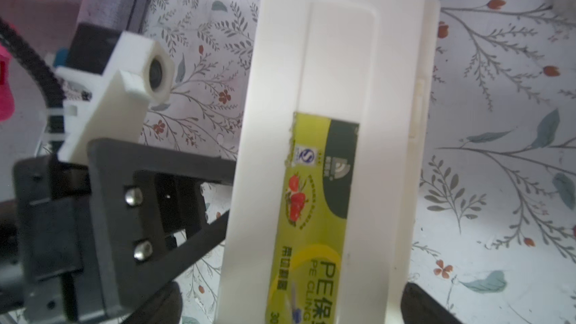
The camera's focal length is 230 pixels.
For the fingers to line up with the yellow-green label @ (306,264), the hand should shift 0.006 m to the right.
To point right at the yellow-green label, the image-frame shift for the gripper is up.
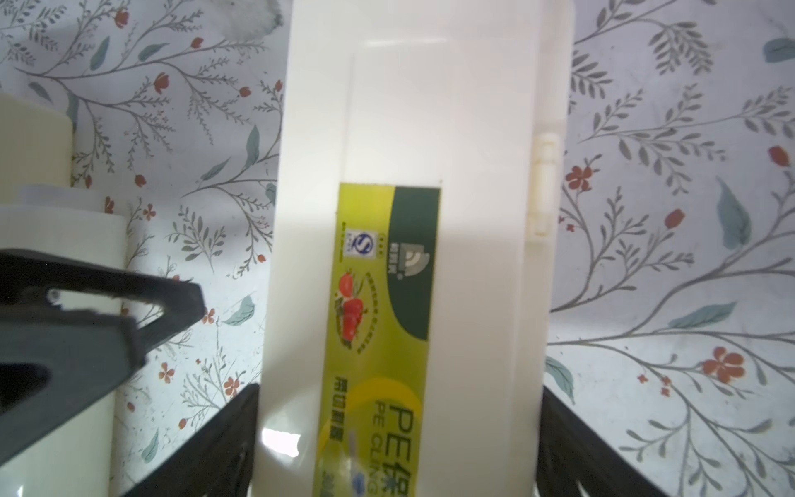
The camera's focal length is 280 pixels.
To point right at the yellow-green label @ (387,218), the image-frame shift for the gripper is up.
